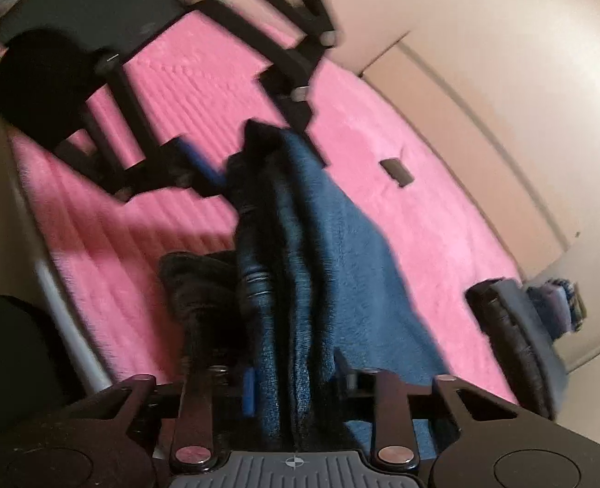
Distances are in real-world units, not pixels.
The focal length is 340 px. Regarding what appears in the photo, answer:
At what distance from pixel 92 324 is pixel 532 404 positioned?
70.0 cm

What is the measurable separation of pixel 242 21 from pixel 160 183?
9.9cm

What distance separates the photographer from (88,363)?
152 millimetres

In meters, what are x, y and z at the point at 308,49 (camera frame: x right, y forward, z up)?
(0.005, 0.173, 0.109)

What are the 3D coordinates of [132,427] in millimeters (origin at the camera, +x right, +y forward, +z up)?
(-37, 62, -39)

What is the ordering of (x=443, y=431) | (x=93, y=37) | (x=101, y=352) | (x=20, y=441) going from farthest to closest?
(x=101, y=352), (x=93, y=37), (x=443, y=431), (x=20, y=441)

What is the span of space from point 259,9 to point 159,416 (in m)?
1.384

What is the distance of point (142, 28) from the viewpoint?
118mm

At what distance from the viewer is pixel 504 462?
1.88 inches

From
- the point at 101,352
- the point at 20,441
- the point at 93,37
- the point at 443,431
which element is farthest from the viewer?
the point at 101,352

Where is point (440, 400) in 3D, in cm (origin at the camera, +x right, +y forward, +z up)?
(3.7, 7.9, -4.0)

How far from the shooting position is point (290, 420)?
10.0 centimetres

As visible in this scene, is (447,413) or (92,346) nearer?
(447,413)

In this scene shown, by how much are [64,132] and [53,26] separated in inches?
2.38

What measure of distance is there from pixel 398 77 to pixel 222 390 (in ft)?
6.700

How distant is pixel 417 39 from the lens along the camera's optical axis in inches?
66.01

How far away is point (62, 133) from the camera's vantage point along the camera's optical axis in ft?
0.474

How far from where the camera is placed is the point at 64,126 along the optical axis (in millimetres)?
141

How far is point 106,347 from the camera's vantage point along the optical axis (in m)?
0.160

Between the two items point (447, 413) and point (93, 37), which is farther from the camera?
point (93, 37)

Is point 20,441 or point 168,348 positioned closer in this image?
point 20,441

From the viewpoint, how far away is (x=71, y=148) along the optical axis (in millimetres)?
157

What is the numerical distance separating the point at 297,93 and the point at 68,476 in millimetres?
190
